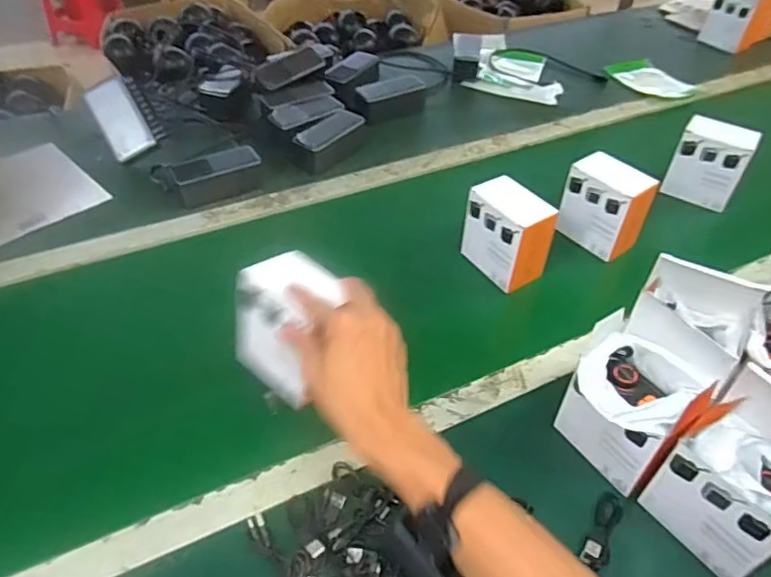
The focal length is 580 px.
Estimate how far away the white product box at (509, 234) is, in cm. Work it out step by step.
Edges: (506, 175), (506, 293)
Actual size ≈ 15.7 cm
Size in the image = 293 - 175 = 118 px
Depth = focal length × actual size / size in the image = 580 × 15.7 / 118 = 77.2 cm
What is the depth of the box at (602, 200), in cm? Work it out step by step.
Edges: (624, 162), (581, 247)
Actual size ≈ 13.4 cm
Size in the image = √((624 - 581)² + (247 - 162)²) = 95 px
Depth = focal length × actual size / size in the image = 580 × 13.4 / 95 = 81.8 cm
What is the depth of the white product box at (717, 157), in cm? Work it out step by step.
Edges: (727, 122), (693, 204)
Actual size ≈ 13.9 cm
Size in the image = √((727 - 693)² + (204 - 122)²) = 89 px
Depth = focal length × actual size / size in the image = 580 × 13.9 / 89 = 90.6 cm
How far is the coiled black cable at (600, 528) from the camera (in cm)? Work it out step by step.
Edges: (616, 493), (590, 568)
Actual size ≈ 7.4 cm
Size in the image = √((616 - 590)² + (568 - 493)²) = 79 px
Depth = focal length × actual size / size in the image = 580 × 7.4 / 79 = 54.3 cm
